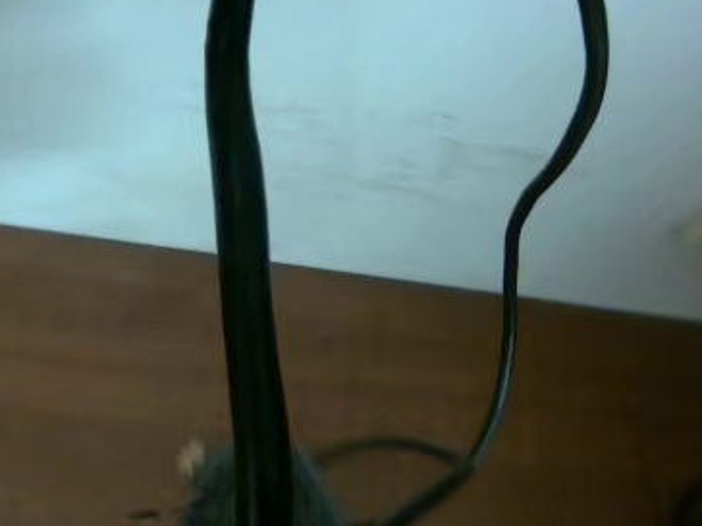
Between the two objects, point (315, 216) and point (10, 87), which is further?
point (315, 216)

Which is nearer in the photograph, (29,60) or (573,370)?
(29,60)

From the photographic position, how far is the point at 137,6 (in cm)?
31.5

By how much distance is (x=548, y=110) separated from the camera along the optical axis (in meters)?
0.39

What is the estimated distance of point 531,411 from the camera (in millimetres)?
560

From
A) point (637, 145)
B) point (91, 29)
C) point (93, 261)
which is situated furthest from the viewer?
point (93, 261)

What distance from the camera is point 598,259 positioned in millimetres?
554

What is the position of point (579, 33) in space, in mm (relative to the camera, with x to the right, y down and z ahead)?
(118, -120, 340)

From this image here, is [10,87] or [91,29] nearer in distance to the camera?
[91,29]

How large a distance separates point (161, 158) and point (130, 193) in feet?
0.19

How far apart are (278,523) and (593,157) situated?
0.41 meters

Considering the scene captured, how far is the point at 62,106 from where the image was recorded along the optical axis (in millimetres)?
382

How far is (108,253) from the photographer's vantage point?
0.52 m

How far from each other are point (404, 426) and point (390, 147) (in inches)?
9.19

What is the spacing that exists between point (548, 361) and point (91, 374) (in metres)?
0.40

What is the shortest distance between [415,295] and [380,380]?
0.09 metres

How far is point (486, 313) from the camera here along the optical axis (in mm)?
596

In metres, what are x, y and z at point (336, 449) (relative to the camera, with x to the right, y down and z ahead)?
(-0.013, 0.146, 0.497)

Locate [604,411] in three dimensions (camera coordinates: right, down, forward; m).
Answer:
(0.217, 0.129, 0.581)

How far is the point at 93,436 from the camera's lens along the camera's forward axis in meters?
0.45

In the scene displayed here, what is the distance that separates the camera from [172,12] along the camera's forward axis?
320 mm

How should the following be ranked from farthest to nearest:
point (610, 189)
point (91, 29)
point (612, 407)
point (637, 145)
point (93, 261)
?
point (612, 407) > point (93, 261) > point (610, 189) > point (637, 145) > point (91, 29)

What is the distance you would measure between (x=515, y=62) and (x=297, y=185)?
17.4 centimetres
